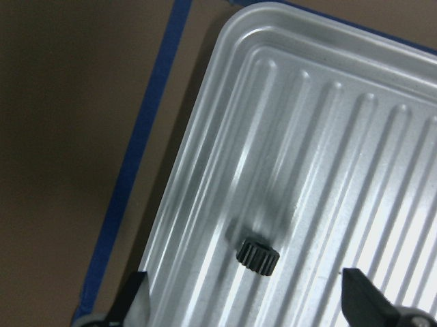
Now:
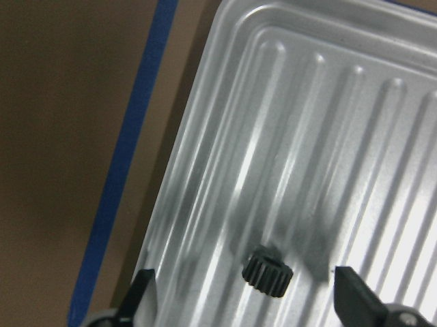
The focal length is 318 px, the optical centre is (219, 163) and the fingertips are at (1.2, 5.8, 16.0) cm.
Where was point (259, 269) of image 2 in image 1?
[251, 252]
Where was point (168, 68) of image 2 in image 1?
[176, 79]
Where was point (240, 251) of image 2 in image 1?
[234, 238]
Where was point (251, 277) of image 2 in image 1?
[244, 259]
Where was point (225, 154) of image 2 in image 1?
[223, 154]
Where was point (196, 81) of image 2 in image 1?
[200, 91]
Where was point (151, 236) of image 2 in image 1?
[158, 225]
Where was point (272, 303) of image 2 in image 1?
[261, 283]
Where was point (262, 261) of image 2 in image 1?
[254, 245]
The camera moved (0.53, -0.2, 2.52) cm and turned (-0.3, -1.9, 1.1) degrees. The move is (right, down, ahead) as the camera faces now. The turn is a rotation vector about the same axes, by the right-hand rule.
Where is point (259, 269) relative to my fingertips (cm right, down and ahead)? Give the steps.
Match in image 1: (251, 252)
Lens distortion: small
Corrected for the turn = (251, 252) rotated by (0.3, 1.9, -1.1) degrees = (263, 250)
Shift in y = 250 - 269 = -19 px
Pixels from centre = 250 - 163 = 87 px
Depth = (focal length · move down - pixels from centre · move ahead) / shift = (318 · (-0.2) - 87 · 2.52) / (-19) = (-63.6 - 219.24) / (-19) = -282.84 / (-19) = 14.9 cm
Right of the camera = (x - centre x) · depth / focal length = (259 - 219) · 14.9 / 318 = 1.9 cm
Down from the camera = (y - centre y) · depth / focal length = (269 - 163) · 14.9 / 318 = 5.0 cm
Offset = (right, down, depth) - fingertips = (1.9, 5.0, 14.9) - (1.2, 5.8, 16.0) = (0.7, -0.8, -1.1) cm
If I closed now, would that point be between the fingertips? yes
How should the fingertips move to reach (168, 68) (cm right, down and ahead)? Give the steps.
Match in image 1: (176, 79)
Lens distortion: small
Corrected for the turn = (176, 79) rotated by (0.3, 1.9, -1.1) degrees = (185, 78)
Shift in x = 185 - 168 = 17 px
Pixels from centre = 185 - 219 = -34 px
Depth = (focal length · move right - pixels from centre · move ahead) / shift = (318 · 0.53 - (-34) · 2.52) / 17 = (168.54 - (-85.68)) / 17 = 254.22 / 17 = 15.0 cm
Right of the camera = (x - centre x) · depth / focal length = (168 - 219) · 15.0 / 318 = -2.4 cm
Down from the camera = (y - centre y) · depth / focal length = (68 - 163) · 15.0 / 318 = -4.5 cm
Offset = (right, down, depth) - fingertips = (-2.4, -4.5, 15.0) - (1.2, 5.8, 16.0) = (-3.6, -10.3, -1.0) cm
If I closed now, would that point be between the fingertips? no
